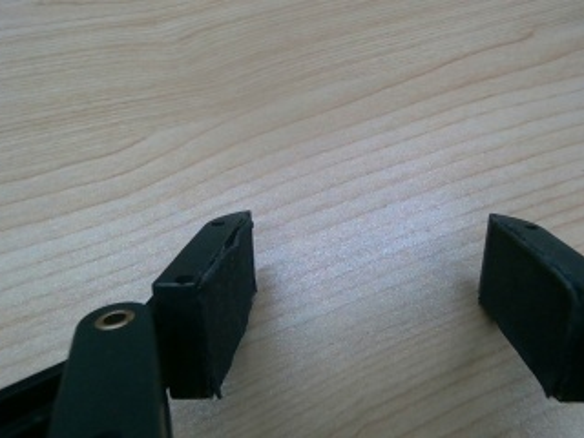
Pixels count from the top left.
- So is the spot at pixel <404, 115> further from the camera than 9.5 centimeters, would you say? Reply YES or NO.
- YES
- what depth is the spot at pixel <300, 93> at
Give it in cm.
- 14.5 centimeters
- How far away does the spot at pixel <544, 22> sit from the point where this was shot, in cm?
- 15.7 centimeters
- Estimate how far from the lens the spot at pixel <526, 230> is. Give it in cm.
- 7.4 centimeters
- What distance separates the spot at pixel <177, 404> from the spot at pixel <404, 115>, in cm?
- 11.1 centimeters
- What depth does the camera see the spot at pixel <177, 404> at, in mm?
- 93 millimeters
